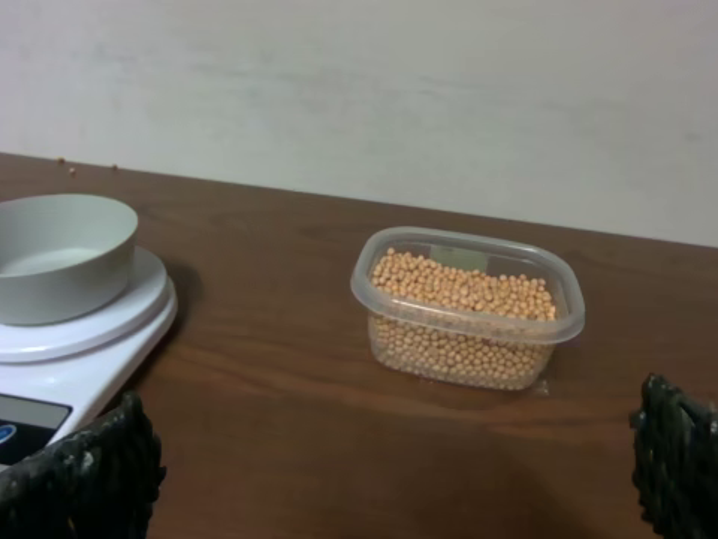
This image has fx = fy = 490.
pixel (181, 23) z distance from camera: 22 in
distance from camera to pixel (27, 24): 23 in
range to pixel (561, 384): 14 in
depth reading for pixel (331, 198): 25 in
